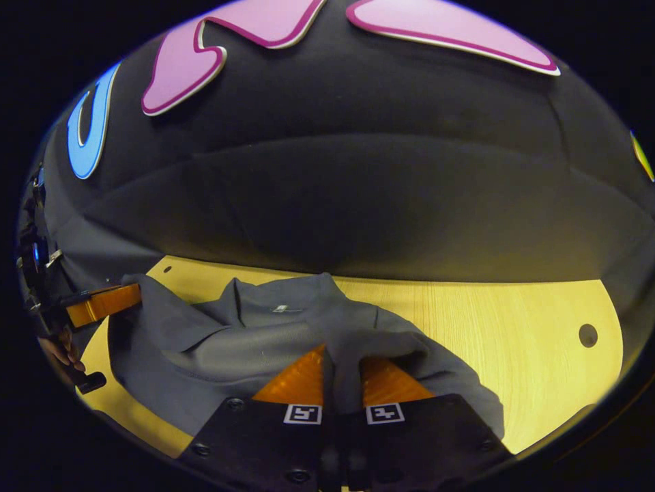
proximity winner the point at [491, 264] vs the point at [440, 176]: the point at [440, 176]
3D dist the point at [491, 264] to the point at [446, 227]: 11 cm
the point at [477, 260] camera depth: 23 cm
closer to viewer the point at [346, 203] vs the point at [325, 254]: the point at [346, 203]
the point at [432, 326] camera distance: 24 cm
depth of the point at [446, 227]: 20 cm
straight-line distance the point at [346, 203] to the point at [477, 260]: 19 cm
